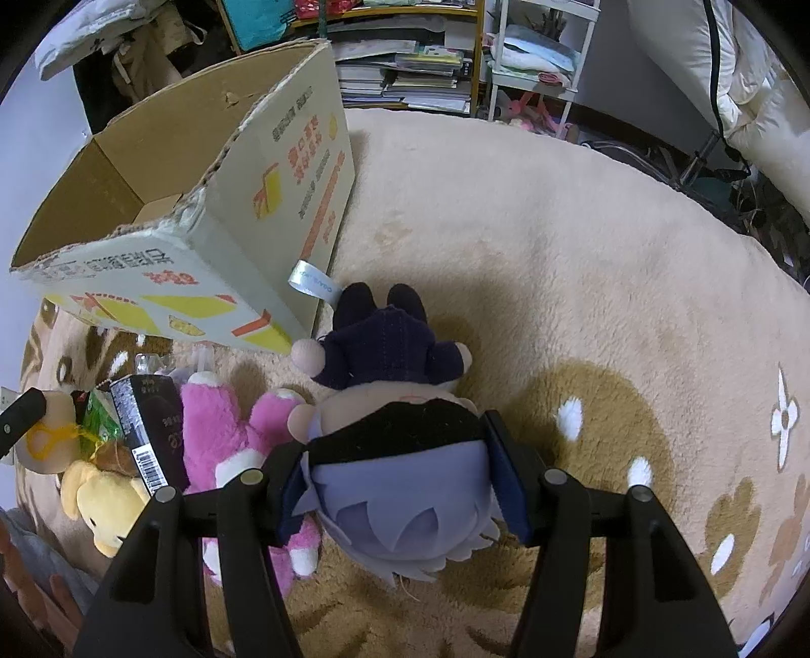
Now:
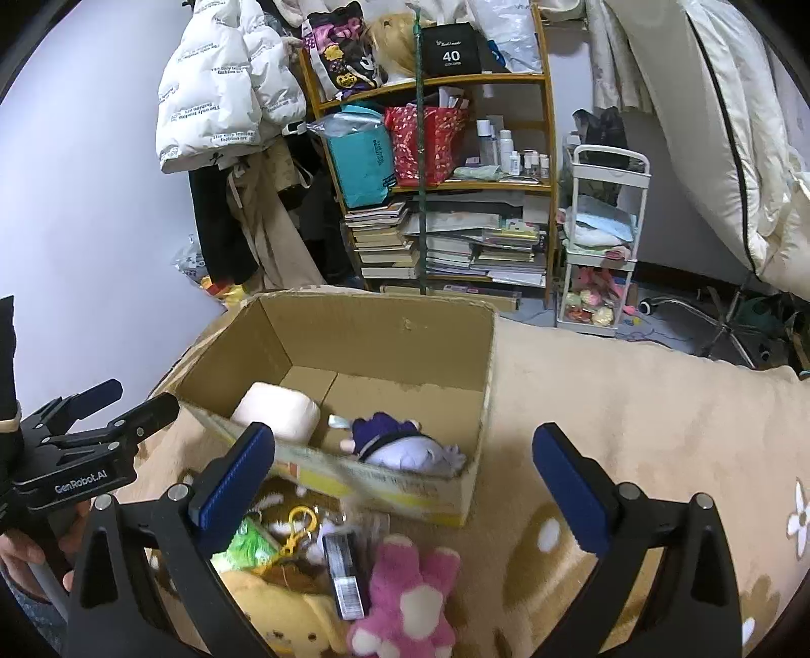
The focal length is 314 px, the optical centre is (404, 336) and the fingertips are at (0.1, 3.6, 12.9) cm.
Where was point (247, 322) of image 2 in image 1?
[81, 168]
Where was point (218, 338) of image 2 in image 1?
[51, 194]
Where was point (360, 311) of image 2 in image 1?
[178, 102]
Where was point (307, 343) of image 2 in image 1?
[147, 171]
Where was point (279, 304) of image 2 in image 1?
[109, 135]
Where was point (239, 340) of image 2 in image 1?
[74, 191]
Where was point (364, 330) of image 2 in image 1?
[189, 125]
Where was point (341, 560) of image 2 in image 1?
[140, 418]
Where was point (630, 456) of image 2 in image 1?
[566, 258]
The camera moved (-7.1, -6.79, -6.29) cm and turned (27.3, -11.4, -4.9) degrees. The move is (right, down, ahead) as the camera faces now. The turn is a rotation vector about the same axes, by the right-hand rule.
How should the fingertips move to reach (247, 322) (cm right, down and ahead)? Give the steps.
Same point in image 1: (81, 168)
Lens distortion: too large to triangulate
Estimated depth ≈ 29.6 cm
Right of the camera ≈ -16.2 cm
Down from the camera ≈ -1.4 cm
From the fingertips = (right, down, depth) − fingertips = (-16.2, -1.4, 29.6) − (0.1, 3.6, 12.9) = (-16.3, -5.0, 16.7) cm
Is that point where the fingertips would close? no
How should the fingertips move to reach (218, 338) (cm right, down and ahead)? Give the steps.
Same point in image 1: (51, 194)
Lens distortion: too large to triangulate
Estimated depth ≈ 26.1 cm
Right of the camera ≈ -17.6 cm
Down from the camera ≈ 0.3 cm
From the fingertips = (right, down, depth) − fingertips = (-17.6, 0.3, 26.1) − (0.1, 3.6, 12.9) = (-17.7, -3.3, 13.2) cm
Is that point where the fingertips would close? no
